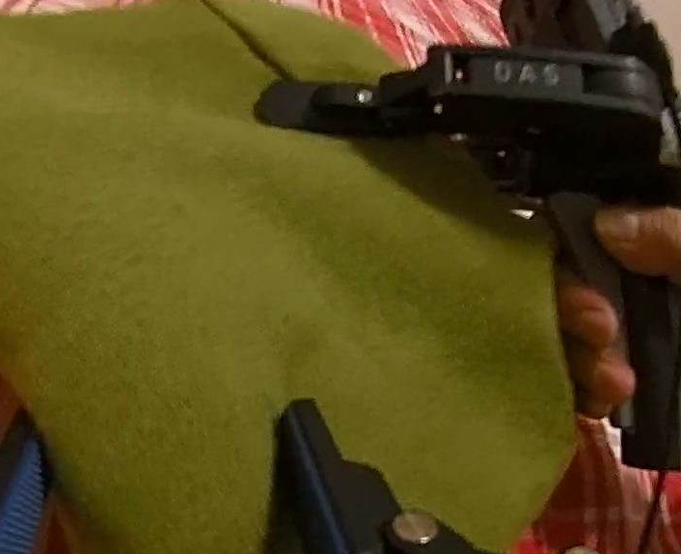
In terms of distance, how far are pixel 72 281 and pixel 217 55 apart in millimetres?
124

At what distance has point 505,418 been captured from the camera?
0.169 meters

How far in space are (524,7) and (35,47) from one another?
20.6 cm

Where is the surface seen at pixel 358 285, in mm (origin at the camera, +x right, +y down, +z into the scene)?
(5, 2, 165)

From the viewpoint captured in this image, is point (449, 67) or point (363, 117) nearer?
point (449, 67)

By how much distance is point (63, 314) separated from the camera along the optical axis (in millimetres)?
112

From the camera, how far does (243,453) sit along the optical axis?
0.111 meters

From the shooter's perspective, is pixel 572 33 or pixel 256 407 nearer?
pixel 256 407

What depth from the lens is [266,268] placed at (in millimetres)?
147

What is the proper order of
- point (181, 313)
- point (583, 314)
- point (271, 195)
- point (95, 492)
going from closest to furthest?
point (95, 492)
point (181, 313)
point (271, 195)
point (583, 314)

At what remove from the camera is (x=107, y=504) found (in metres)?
0.100

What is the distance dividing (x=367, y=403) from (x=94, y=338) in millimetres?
69

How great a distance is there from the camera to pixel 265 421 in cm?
11.7

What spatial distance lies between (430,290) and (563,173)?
7.8 cm

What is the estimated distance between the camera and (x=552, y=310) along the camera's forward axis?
0.596ft

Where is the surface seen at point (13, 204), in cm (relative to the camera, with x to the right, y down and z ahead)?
(-7.4, -1.7, 11.9)

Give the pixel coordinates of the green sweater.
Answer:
(179, 225)

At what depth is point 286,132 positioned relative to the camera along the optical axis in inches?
7.22
